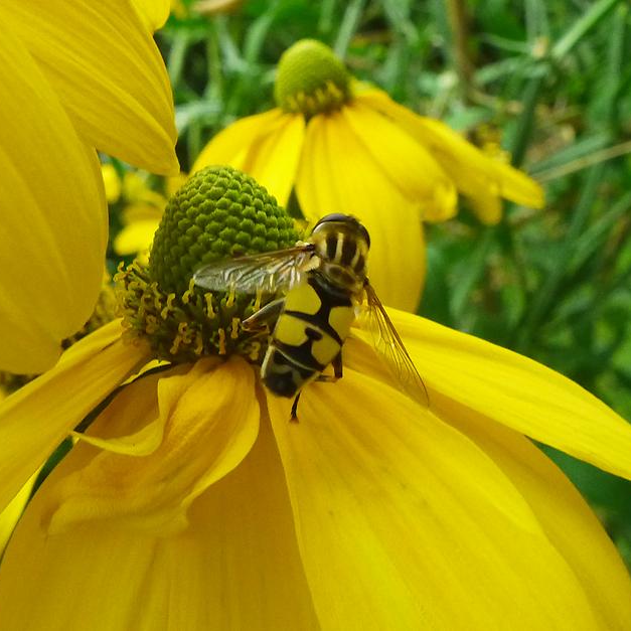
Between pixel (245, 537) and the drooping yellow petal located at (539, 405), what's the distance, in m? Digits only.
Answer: 0.028
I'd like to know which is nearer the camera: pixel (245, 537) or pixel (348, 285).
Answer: pixel (245, 537)
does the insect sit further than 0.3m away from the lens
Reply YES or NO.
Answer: NO.
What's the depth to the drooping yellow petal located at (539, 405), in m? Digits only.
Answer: 0.128
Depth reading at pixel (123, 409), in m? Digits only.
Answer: 0.130
